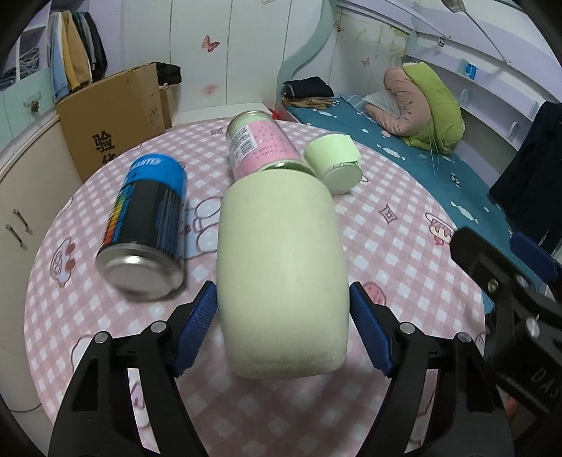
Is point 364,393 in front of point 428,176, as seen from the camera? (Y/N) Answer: Y.
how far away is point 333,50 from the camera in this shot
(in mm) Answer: 1216 mm.
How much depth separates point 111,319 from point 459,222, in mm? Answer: 554 mm.
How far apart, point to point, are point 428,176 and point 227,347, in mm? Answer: 1147 mm.
